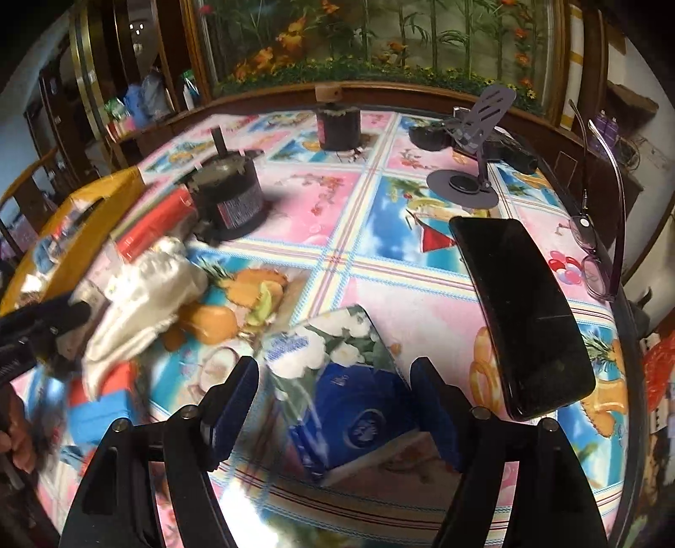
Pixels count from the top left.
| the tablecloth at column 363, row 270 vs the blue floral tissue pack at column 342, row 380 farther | the tablecloth |
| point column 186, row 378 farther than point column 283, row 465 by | 1.2 in |
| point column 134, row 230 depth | 6.6 in |
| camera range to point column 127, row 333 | 4.7 in |
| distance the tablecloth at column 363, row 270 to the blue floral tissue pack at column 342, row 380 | 3.7 in |
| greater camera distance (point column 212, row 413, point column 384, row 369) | point column 384, row 369 |
